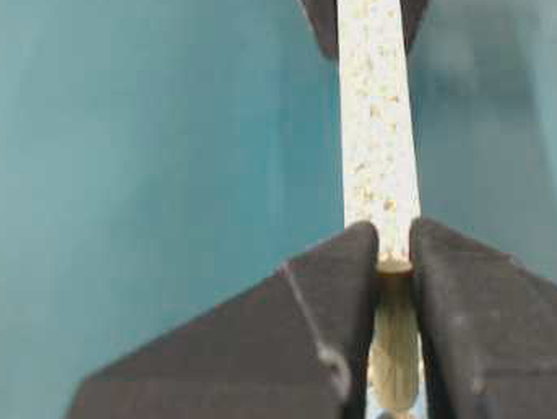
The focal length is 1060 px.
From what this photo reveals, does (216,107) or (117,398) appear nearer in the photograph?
(117,398)

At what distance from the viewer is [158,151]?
12.11 inches

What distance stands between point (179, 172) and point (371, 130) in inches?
3.65

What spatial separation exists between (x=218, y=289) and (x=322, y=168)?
50mm

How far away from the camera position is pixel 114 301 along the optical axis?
0.889 feet

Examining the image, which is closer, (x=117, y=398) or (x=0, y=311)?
(x=117, y=398)

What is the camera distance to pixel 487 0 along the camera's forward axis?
1.124 feet

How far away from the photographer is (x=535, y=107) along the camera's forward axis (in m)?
0.305

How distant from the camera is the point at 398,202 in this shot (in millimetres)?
205

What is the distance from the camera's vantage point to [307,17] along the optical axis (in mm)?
294

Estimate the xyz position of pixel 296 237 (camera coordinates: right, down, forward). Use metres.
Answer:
(0.005, 0.008, 0.280)

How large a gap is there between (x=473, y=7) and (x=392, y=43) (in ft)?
0.359

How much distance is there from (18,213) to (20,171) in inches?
0.65

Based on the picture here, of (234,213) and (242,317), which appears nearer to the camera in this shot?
(242,317)

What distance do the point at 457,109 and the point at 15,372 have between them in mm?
143

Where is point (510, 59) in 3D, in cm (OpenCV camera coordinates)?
(7.1, -4.6, 32.1)

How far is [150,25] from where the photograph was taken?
349 mm

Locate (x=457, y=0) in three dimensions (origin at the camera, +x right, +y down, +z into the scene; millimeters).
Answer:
(59, -69, 344)

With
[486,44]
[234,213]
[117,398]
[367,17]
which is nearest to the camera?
[117,398]

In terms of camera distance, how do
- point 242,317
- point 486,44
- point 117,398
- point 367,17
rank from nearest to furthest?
point 117,398 < point 242,317 < point 367,17 < point 486,44

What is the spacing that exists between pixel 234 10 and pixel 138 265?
0.110 m

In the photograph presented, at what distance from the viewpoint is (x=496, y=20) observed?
1.100ft

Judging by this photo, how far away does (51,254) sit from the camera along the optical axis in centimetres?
28.4
